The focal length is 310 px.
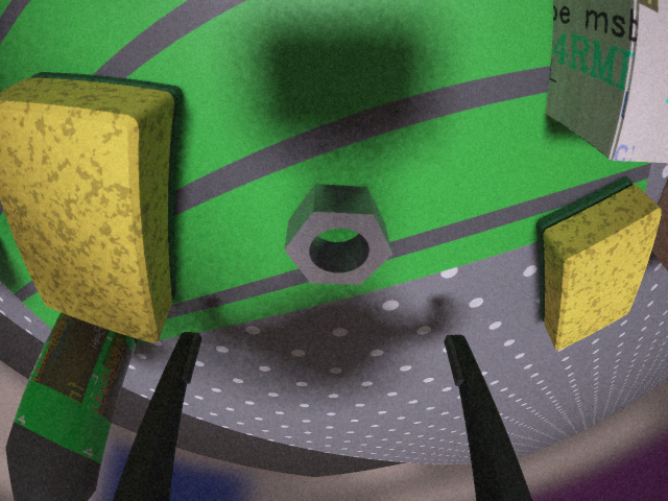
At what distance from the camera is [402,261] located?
5.23 inches

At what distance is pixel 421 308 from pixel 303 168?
9.8cm

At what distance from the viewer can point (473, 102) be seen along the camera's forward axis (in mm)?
86

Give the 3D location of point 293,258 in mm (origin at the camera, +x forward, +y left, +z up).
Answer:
(107, 14, -3)

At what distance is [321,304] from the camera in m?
0.153

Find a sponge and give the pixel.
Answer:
[94, 194]

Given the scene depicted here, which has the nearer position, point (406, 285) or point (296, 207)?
point (296, 207)

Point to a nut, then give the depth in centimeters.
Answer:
[342,255], 11.9 centimeters

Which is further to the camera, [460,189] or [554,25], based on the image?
[460,189]

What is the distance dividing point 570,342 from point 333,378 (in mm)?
160

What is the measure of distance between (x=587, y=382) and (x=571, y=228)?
1.205 feet

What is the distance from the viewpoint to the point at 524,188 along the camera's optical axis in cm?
10.8

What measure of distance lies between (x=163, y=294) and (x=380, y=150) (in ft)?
0.340

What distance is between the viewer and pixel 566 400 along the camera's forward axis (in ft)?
1.127

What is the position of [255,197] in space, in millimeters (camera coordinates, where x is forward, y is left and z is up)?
(110, 28, 19)

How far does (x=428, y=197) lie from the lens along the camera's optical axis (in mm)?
111

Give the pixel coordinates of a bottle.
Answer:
(67,412)

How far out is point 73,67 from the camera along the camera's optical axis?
0.068m

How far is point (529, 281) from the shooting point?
147 mm

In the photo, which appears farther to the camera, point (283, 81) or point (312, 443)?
point (312, 443)
